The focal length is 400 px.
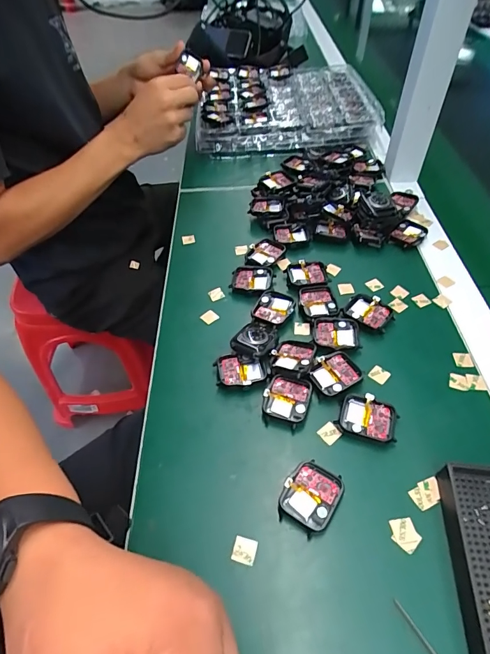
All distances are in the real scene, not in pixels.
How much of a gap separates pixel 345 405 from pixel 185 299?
20.4 centimetres

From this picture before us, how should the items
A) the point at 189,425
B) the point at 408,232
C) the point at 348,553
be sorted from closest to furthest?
the point at 348,553, the point at 189,425, the point at 408,232

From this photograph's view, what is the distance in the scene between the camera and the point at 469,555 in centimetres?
25.6

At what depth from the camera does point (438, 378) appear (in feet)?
1.178

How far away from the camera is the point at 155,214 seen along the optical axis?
90.1 centimetres

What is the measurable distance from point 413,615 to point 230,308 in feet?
0.960

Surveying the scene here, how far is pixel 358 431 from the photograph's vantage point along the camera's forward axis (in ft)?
1.052

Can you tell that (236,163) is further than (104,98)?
No

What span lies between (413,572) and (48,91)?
28.20 inches

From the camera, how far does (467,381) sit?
354 millimetres

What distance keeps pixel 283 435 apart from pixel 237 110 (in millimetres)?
557

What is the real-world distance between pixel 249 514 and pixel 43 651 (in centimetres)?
15.9

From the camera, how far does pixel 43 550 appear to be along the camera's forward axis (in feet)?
0.600

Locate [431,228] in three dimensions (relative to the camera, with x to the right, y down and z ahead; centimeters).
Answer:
(23.2, -12.2, 49.4)

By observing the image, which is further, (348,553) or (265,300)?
(265,300)

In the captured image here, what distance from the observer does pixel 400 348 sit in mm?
381

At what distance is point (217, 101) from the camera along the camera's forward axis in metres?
0.665

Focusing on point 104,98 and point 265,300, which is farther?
point 104,98

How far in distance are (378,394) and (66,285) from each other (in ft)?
1.920

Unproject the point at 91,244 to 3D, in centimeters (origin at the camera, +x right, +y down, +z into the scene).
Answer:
(-27.1, -14.5, 70.1)

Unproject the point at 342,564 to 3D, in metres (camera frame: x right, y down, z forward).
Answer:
(0.066, 0.161, 0.270)

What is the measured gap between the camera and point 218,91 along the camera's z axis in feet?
2.272

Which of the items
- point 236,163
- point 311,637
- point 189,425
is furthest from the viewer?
point 236,163
